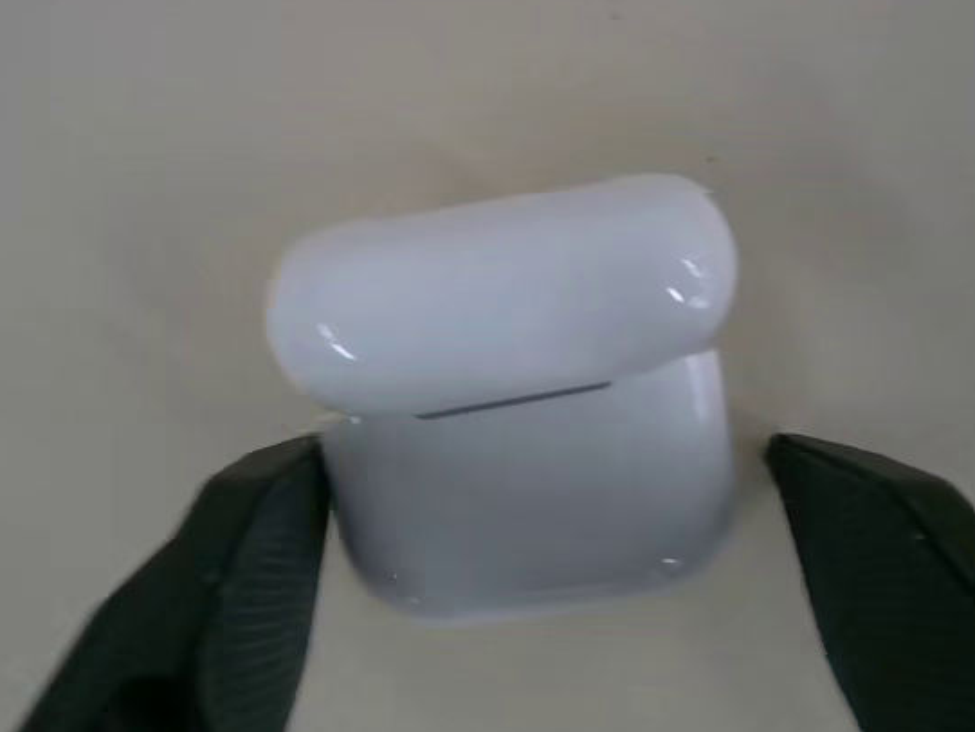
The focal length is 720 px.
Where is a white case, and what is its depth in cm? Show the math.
Location: (514, 395)
Edge pixels: (487, 203), (553, 605)
Apparent size = √((553 − 487)² + (605 − 203)²) = 407 px
Real size ≈ 4.8 cm
Distance = focal length × real size ÷ apparent size = 720 × 4.8 ÷ 407 = 8.5 cm
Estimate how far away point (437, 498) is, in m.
0.09
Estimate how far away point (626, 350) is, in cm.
7.5
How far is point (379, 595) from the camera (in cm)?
9.1
